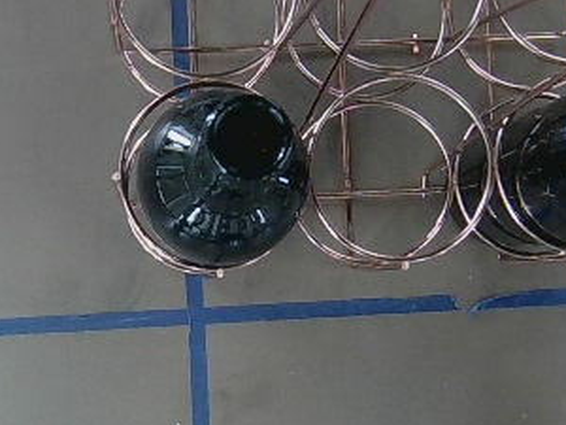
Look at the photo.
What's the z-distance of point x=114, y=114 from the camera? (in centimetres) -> 51.3 cm
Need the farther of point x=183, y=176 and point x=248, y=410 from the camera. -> Point x=248, y=410
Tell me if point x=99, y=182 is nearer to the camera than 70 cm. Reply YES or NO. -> YES
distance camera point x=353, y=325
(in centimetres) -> 52.1 cm
